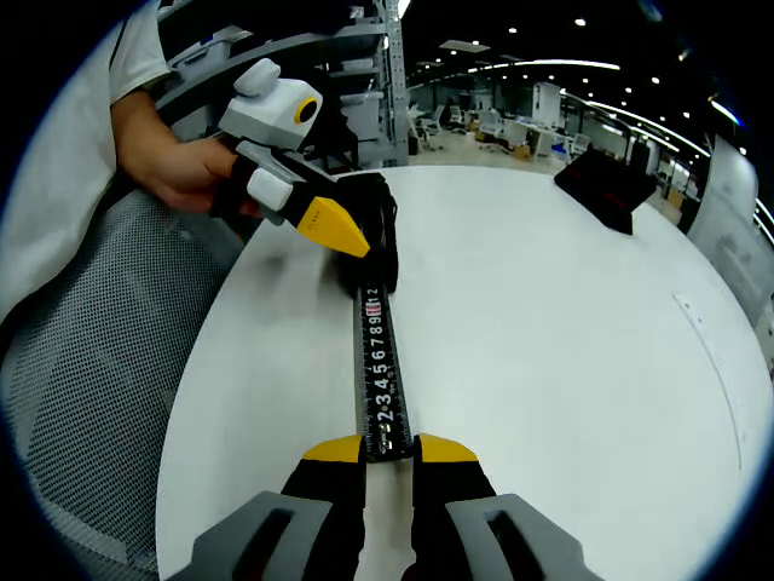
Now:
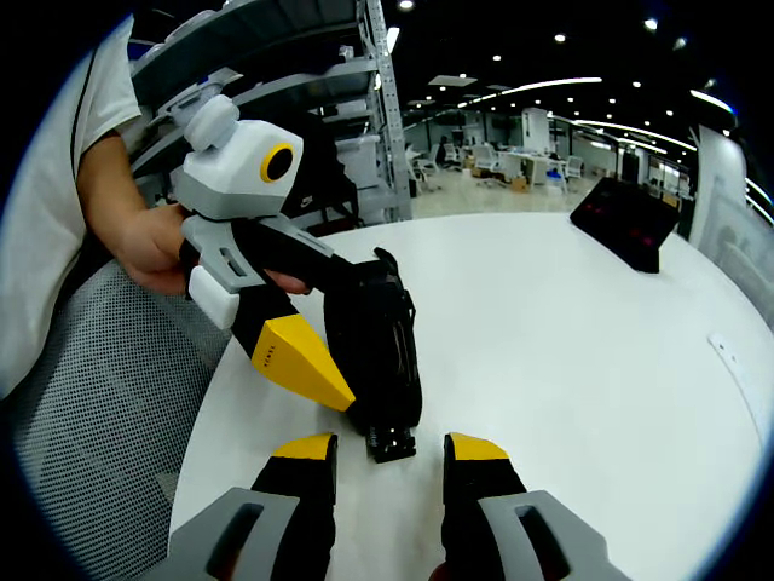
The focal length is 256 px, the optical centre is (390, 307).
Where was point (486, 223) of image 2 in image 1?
[475, 175]
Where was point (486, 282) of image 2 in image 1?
[464, 216]
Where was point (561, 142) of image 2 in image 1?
[572, 119]
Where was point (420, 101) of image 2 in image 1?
[429, 62]
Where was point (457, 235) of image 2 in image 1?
[446, 181]
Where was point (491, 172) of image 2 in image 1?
[495, 138]
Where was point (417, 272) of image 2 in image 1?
[406, 205]
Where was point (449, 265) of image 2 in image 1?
[434, 202]
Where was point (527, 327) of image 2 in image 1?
[494, 249]
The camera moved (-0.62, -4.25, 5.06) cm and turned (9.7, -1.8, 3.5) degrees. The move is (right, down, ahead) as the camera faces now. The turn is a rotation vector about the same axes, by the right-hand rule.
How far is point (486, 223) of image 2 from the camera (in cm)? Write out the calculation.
Match in image 1: (475, 175)
Lens distortion: too large to triangulate
Depth by eye ≈ 42.5 cm
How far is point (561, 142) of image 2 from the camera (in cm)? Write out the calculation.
Match in image 1: (572, 119)
Lens distortion: too large to triangulate
Depth by eye ≈ 375.5 cm
